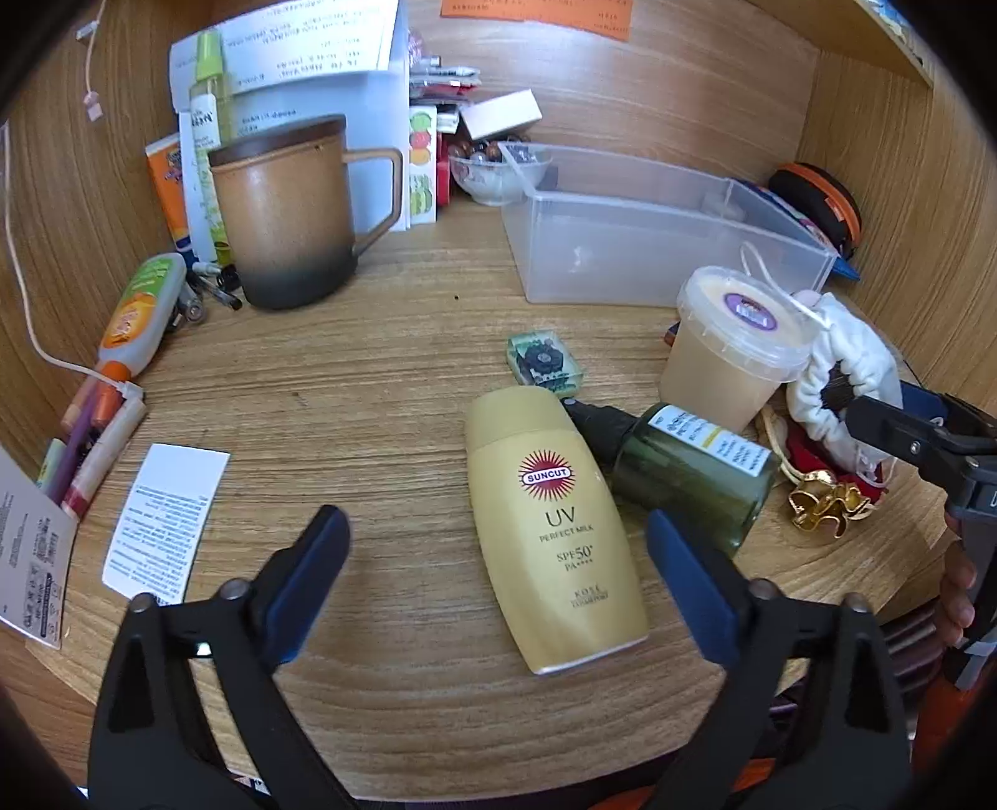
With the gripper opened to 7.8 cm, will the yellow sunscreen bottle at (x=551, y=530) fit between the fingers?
yes
